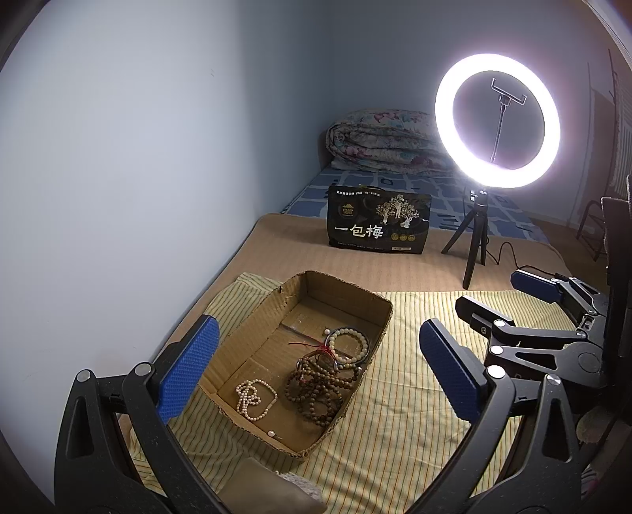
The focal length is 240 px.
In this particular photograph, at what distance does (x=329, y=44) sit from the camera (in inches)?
40.92

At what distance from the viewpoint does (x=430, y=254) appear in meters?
0.55

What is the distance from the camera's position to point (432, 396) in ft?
0.86

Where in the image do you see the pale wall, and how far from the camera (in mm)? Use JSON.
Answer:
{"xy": [158, 138], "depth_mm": 306}

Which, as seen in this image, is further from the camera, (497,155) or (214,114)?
(214,114)

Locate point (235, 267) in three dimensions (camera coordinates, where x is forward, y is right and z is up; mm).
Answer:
(522, -181, -42)

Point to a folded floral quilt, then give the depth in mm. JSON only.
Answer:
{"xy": [379, 144], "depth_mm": 1082}

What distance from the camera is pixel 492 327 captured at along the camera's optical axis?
0.11 metres

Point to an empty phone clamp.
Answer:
(508, 97)

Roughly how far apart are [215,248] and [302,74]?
30.80 inches

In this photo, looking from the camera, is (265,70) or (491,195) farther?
(491,195)

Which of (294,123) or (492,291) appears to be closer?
(492,291)

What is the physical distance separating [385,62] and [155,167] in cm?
140.5

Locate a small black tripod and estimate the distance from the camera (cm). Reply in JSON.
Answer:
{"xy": [472, 245], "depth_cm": 42.8}

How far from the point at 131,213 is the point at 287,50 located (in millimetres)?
755

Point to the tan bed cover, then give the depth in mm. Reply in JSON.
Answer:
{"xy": [356, 261], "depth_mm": 538}

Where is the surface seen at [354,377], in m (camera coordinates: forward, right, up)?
(0.288, 0.050, -0.170)

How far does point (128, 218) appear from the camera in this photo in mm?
283

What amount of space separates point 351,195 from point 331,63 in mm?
1178

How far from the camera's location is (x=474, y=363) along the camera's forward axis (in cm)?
6.9

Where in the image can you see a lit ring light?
(498, 115)

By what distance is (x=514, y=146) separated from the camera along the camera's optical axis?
0.30 meters

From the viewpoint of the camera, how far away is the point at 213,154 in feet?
1.49
